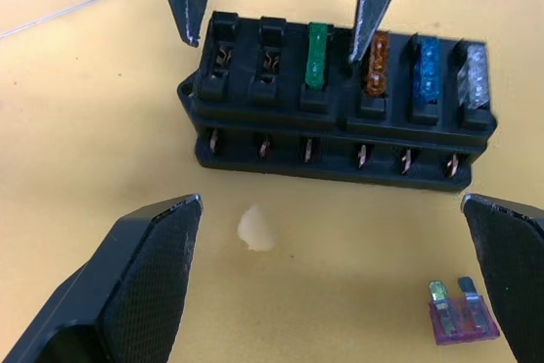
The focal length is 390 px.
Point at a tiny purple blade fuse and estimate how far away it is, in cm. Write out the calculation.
Position in the image: (462, 315)
Opposite edges: (458, 279), (467, 341)
Span in pixels = sqrt((467 - 458)**2 + (341 - 279)**2) = 63 px
Real span ~ 1.8 cm
Depth = focal length * real span / span in pixels = 390 * 1.8 / 63 = 11.1 cm
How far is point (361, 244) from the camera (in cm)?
12.6
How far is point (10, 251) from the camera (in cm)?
11.9
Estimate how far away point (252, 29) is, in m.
0.130
